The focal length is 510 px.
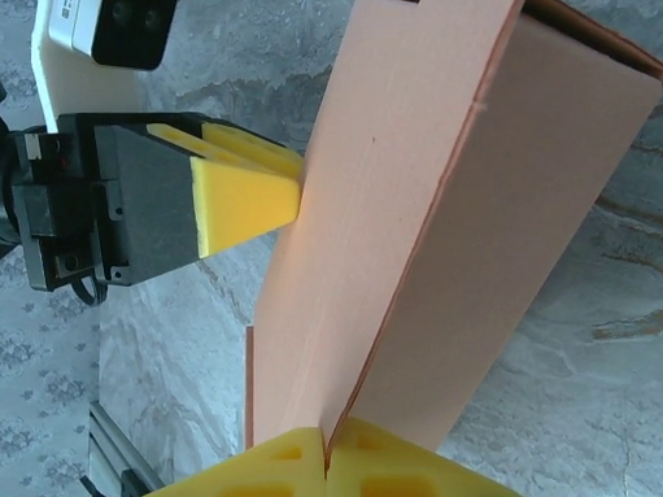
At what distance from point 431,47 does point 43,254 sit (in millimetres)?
166

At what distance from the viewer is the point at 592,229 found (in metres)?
0.144

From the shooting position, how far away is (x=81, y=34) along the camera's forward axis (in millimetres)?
186

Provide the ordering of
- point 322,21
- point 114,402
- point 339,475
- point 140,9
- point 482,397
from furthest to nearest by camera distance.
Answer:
point 114,402, point 322,21, point 140,9, point 482,397, point 339,475

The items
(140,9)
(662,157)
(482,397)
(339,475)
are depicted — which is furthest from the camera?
(140,9)

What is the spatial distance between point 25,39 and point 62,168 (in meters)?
0.599

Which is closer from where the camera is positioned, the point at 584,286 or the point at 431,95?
the point at 431,95

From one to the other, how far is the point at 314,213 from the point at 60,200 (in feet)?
0.321

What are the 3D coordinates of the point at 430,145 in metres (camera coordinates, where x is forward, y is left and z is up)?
(0.076, -0.015, 0.015)

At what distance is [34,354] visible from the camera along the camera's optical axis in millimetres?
662

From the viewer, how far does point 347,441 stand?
3.24 inches

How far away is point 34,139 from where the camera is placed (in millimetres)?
181

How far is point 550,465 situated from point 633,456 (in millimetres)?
25

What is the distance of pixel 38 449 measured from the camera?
66.5cm

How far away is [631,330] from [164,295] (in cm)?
38.3

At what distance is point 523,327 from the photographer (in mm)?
161

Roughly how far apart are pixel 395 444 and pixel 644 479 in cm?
9.2

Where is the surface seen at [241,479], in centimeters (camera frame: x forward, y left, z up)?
(7.1, 1.3, -3.3)

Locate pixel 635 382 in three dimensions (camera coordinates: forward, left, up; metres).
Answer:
(0.134, -0.080, -0.035)

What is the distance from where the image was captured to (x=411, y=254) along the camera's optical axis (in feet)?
0.240

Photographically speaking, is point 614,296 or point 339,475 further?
point 614,296

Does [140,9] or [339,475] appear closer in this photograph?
[339,475]

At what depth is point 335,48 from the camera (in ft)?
0.799
